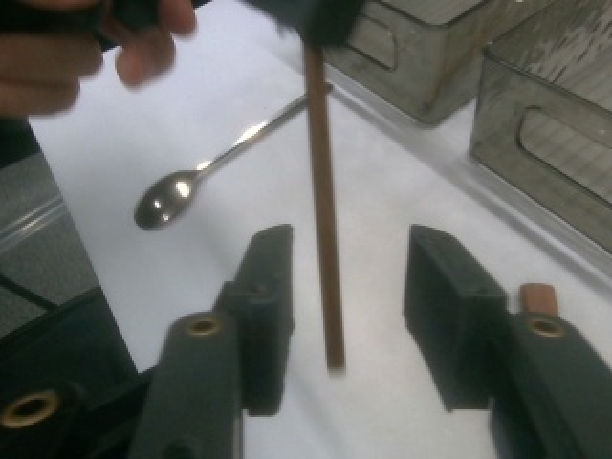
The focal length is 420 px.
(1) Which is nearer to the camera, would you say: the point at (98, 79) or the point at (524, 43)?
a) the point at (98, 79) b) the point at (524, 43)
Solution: b)
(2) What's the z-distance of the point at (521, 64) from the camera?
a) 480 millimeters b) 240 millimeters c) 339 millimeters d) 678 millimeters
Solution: b)
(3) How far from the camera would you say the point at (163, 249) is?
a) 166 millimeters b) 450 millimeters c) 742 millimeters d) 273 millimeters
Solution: d)
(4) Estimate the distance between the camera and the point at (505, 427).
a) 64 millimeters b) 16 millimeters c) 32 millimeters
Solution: a)
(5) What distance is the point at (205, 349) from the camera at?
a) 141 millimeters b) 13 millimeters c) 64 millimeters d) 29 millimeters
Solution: c)
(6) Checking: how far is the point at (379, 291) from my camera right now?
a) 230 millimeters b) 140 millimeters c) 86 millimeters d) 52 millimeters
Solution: a)
